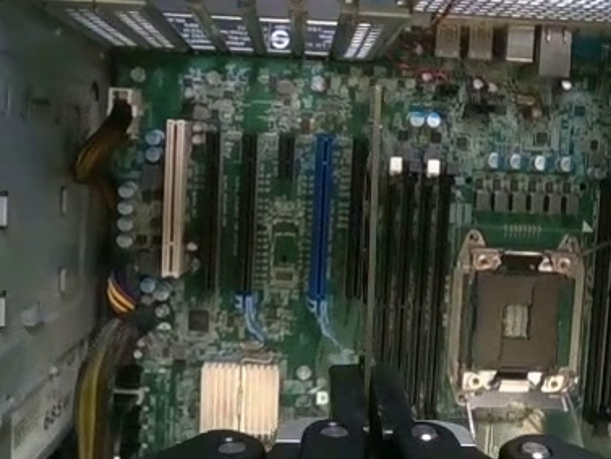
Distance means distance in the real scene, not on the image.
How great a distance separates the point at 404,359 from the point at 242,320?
9.6cm

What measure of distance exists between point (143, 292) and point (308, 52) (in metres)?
0.162

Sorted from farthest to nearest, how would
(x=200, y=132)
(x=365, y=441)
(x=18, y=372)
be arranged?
1. (x=200, y=132)
2. (x=18, y=372)
3. (x=365, y=441)

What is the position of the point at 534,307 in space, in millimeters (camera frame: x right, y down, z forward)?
(133, 45, 370)

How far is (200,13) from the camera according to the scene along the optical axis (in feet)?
0.870

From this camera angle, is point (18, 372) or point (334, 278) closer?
point (18, 372)

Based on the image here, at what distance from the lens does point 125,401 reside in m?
0.364

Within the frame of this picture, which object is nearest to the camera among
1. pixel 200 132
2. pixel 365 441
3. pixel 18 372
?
pixel 365 441

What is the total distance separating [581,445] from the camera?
37.8 cm

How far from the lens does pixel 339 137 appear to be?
35.9cm

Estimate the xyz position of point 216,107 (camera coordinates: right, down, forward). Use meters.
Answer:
(-0.050, -0.068, 0.357)

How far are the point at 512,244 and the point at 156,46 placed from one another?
0.228 meters

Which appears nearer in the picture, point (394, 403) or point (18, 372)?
point (394, 403)

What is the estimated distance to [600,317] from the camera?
37.2 centimetres

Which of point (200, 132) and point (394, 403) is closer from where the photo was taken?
point (394, 403)

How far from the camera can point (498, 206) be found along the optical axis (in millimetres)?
360

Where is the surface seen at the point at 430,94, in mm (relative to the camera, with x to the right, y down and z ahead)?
(70, -76, 357)

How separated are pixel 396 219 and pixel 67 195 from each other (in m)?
0.175

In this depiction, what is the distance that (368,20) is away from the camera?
10.14 inches

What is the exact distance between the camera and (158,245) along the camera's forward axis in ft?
1.188

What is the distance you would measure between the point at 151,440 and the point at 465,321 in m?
0.195

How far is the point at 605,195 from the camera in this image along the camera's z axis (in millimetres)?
363
